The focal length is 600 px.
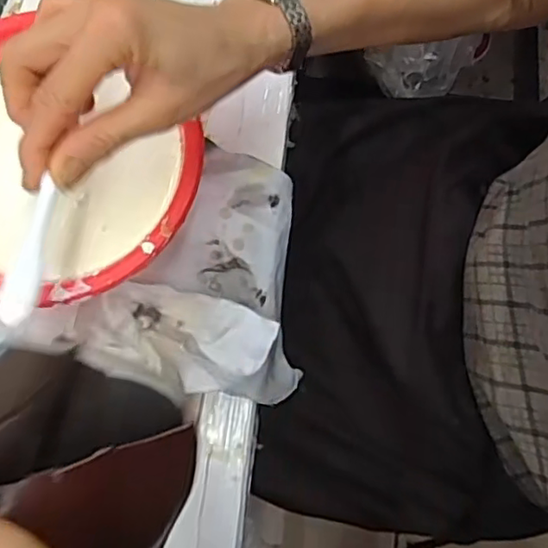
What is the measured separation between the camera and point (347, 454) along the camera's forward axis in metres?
0.504

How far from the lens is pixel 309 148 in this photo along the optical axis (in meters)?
0.508

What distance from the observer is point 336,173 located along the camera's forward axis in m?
0.503

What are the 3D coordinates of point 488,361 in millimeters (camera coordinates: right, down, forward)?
(120, 43, 356)

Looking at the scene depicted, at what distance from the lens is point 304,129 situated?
1.679 feet

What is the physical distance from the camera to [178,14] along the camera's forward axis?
27.4 centimetres

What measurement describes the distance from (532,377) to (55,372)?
0.243m

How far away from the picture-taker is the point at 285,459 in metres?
0.530

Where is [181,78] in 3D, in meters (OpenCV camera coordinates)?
(-0.045, -0.096, 0.280)

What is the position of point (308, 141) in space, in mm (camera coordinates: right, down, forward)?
(30, -117, 509)

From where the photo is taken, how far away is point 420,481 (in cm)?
48.5

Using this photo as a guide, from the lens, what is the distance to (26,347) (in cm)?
27.9

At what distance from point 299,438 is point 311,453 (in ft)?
0.047

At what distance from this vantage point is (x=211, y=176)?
17.47 inches
